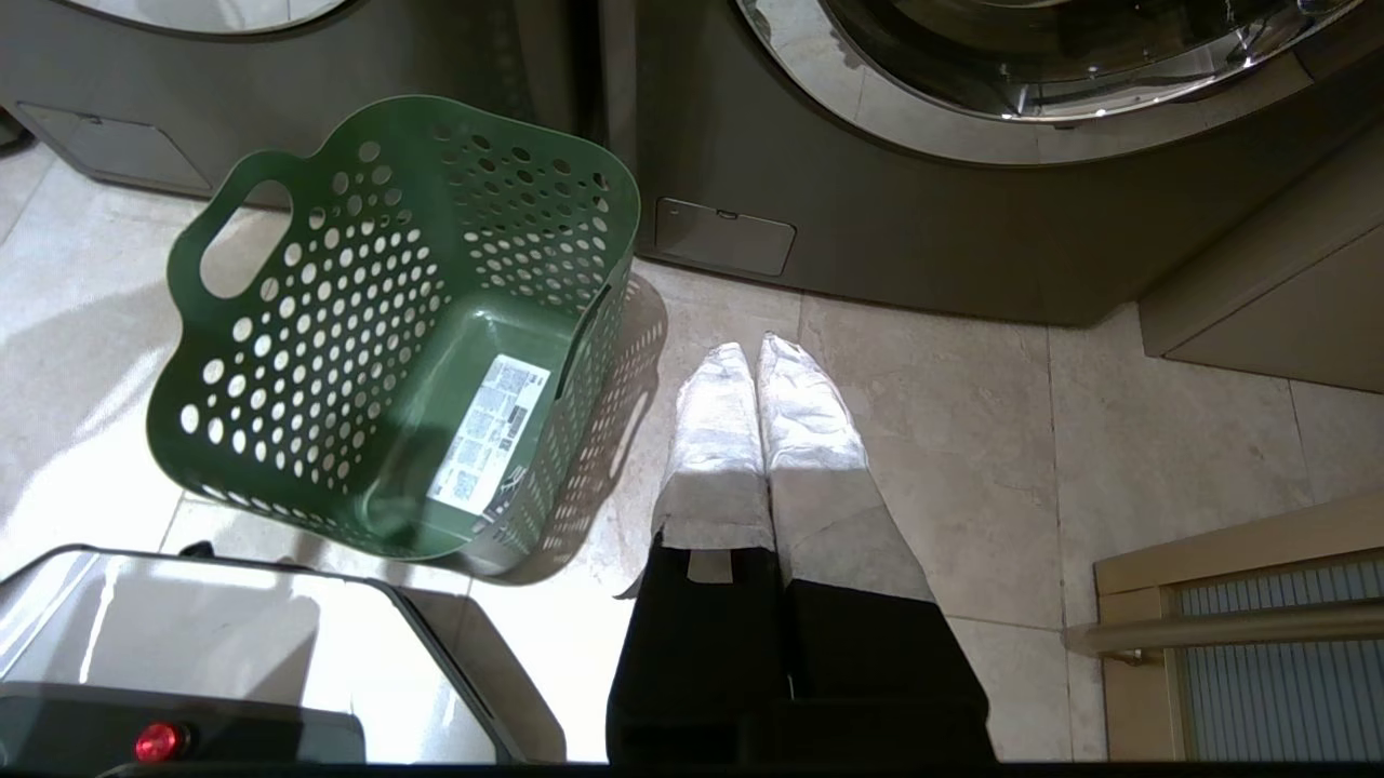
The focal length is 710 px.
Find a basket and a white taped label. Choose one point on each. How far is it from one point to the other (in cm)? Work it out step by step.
Basket: at (376, 390), depth ≈ 77.6 cm
White taped label: at (488, 436), depth ≈ 83.6 cm
Gap across the image ≈ 11.9 cm
Depth gap = 83.6 − 77.6 = 6.0 cm
Distance = √(gap across the image² + depth gap²) = √(11.9² + 6.0²) = 13.3 cm
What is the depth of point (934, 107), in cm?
59.4
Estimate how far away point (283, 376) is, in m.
0.626
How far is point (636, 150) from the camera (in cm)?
74.6
